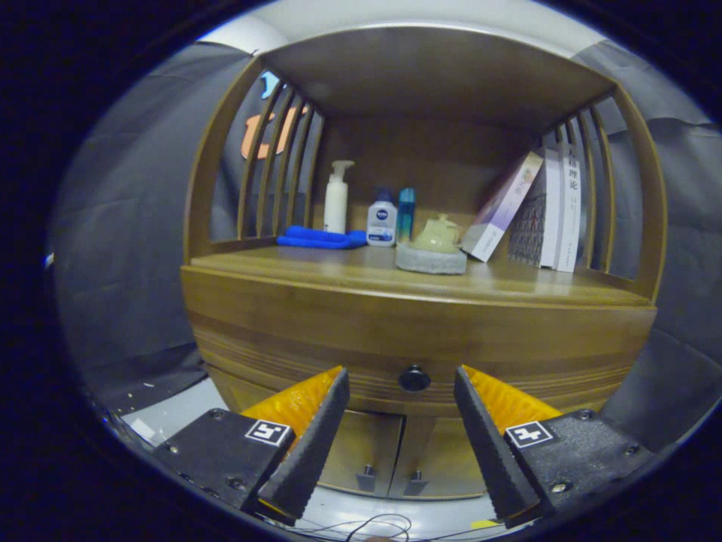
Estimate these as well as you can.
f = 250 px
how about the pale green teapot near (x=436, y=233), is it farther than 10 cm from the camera yes
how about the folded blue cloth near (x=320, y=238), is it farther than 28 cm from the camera yes
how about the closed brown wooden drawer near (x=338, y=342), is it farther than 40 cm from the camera no
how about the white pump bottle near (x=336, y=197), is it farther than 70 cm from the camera no
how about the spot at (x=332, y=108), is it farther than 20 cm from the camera yes
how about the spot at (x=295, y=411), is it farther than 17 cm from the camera no
